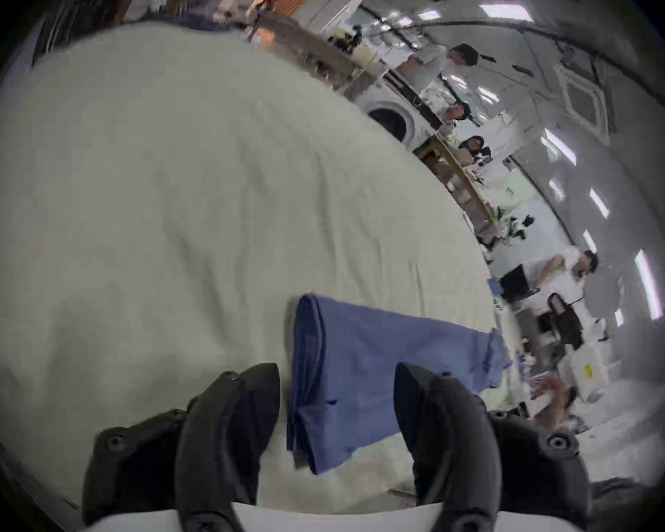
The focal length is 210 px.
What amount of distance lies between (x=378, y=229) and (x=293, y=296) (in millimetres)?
183

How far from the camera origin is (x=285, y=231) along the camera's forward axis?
0.593 feet

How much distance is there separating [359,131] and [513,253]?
4.798 meters

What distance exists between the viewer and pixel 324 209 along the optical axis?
0.232 meters

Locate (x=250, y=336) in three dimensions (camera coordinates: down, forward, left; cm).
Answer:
(4.4, 12.3, 5.1)

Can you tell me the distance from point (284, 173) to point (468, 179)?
197.3 centimetres

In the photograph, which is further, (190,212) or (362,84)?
(362,84)

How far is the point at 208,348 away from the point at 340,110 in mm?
644

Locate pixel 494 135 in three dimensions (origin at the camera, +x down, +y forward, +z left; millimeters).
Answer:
(-3870, 4316, -4745)

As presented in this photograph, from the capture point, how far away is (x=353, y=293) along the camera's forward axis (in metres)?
0.206

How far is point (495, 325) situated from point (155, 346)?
950 mm

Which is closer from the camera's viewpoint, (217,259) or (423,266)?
(217,259)

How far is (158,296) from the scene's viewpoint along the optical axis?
0.095m

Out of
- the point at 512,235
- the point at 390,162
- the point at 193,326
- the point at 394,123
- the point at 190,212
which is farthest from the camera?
the point at 512,235

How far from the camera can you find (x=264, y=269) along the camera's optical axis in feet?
0.495

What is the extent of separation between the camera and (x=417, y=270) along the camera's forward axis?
0.325 m

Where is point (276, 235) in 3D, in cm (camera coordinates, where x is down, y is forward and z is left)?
(-2.5, 17.2, 4.6)

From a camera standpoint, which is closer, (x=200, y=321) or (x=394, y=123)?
(x=200, y=321)

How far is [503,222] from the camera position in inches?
131.72

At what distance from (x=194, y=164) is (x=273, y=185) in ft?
0.259

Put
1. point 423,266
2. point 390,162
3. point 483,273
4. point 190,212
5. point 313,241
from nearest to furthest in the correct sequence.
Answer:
point 190,212, point 313,241, point 423,266, point 390,162, point 483,273

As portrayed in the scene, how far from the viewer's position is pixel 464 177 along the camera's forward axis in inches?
61.91

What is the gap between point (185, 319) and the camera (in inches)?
3.99
